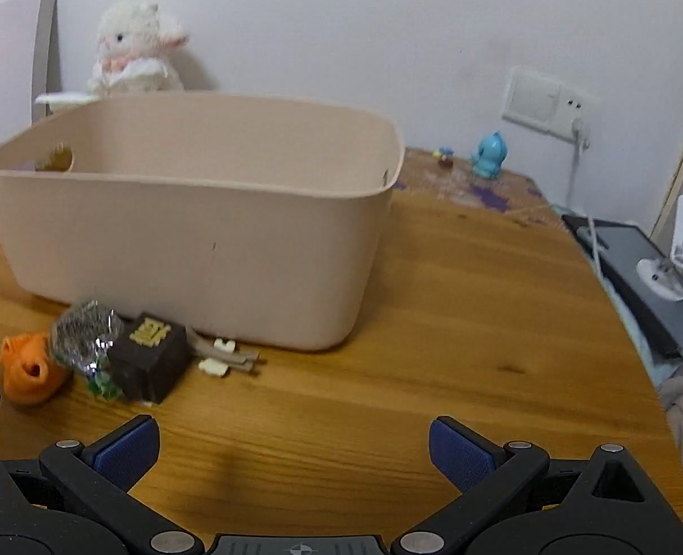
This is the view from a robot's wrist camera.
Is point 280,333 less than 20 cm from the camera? no
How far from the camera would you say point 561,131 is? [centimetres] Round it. 62
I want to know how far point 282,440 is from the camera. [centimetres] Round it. 22
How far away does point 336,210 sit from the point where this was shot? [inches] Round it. 8
